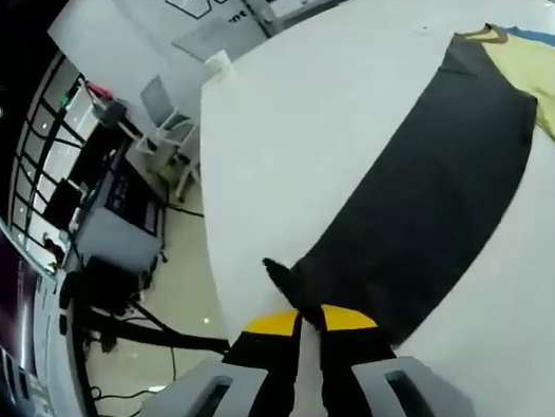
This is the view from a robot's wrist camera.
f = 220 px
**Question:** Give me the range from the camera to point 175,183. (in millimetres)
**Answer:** 2213

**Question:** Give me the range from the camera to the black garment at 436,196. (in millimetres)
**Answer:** 127

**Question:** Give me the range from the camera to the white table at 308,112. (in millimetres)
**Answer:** 260

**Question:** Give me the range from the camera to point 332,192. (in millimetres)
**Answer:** 182

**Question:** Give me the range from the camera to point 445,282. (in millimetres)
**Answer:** 101

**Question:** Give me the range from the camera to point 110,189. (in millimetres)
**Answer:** 1410

